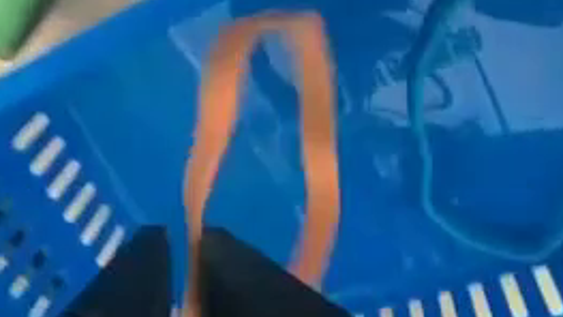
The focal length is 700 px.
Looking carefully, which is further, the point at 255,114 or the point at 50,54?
the point at 255,114

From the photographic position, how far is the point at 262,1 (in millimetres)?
149

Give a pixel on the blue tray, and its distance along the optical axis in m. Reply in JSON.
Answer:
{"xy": [561, 108], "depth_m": 0.159}

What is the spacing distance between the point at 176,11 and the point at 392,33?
0.066m

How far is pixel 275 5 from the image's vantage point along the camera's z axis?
0.150 m

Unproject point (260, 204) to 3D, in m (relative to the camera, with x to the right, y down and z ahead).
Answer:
(-0.006, 0.011, 0.177)

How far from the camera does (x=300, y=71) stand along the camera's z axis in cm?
15.3

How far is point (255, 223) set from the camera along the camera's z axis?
180 mm

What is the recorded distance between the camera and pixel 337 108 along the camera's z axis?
0.530 ft

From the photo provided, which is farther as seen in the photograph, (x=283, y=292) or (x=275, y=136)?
(x=275, y=136)

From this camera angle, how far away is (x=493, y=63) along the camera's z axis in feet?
0.508

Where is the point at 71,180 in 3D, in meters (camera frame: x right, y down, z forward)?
(-0.051, 0.006, 0.164)

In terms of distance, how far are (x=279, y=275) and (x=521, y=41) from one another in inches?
3.47

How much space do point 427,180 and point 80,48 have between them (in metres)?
0.093

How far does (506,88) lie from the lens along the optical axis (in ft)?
0.517

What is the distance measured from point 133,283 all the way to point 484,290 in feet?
0.388

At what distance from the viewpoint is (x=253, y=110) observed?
0.164m

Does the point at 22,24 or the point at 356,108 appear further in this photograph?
the point at 356,108
